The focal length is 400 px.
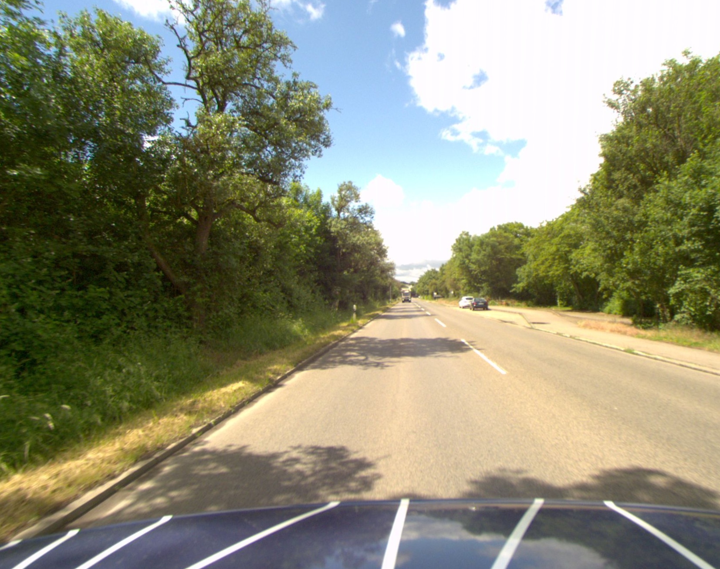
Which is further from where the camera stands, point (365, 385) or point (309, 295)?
point (309, 295)

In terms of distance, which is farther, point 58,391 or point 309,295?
point 309,295

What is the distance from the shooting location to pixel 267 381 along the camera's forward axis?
7606 millimetres

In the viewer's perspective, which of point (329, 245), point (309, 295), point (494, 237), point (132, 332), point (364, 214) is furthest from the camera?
point (494, 237)

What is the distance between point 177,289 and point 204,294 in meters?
0.66

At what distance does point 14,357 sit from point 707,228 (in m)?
15.1

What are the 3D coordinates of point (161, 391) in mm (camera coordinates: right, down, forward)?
(-3404, 1882, 7331)

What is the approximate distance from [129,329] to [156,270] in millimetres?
2039

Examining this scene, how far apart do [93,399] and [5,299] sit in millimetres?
2807

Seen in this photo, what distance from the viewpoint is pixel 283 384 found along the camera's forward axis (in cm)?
787

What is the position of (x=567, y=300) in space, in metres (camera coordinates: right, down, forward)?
(26.49, 2.01, 47.47)

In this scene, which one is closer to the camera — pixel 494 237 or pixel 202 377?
pixel 202 377

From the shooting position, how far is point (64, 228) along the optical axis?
8.78m

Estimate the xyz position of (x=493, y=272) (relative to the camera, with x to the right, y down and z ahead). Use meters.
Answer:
(20.64, -1.73, 58.65)

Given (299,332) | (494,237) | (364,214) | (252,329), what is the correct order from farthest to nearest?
(494,237)
(364,214)
(299,332)
(252,329)

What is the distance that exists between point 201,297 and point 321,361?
3.83 m

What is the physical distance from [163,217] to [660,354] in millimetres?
14197

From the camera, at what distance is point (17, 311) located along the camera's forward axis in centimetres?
721

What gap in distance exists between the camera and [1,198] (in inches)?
319

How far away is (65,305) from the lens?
9.98 metres

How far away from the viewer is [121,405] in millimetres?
5840

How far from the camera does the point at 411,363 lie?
937 centimetres

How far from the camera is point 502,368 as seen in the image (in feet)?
27.0
